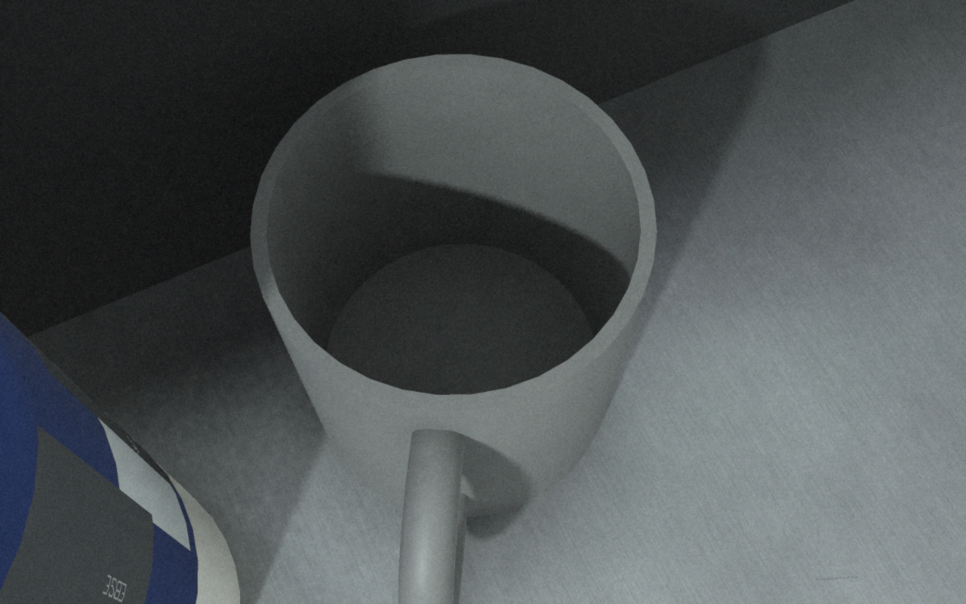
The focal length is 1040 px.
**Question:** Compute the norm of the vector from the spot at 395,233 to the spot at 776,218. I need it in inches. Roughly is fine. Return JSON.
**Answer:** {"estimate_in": 4}

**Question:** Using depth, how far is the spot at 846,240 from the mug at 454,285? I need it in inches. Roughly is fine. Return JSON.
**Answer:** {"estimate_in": 4}

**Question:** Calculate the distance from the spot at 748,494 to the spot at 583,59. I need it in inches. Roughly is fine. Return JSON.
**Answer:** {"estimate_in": 5}

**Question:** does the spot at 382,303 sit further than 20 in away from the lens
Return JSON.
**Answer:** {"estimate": false}

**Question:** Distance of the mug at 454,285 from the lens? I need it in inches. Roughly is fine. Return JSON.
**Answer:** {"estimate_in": 11}

